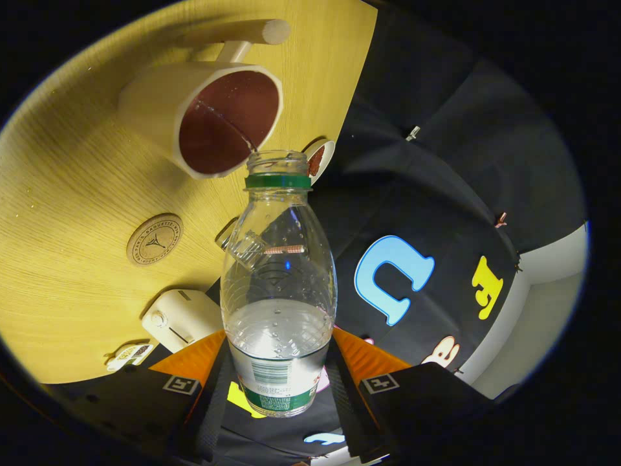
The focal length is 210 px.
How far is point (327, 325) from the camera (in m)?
0.100
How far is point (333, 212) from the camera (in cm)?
73.0
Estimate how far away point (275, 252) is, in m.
0.092
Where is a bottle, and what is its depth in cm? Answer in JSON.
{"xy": [277, 276], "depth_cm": 9.2}
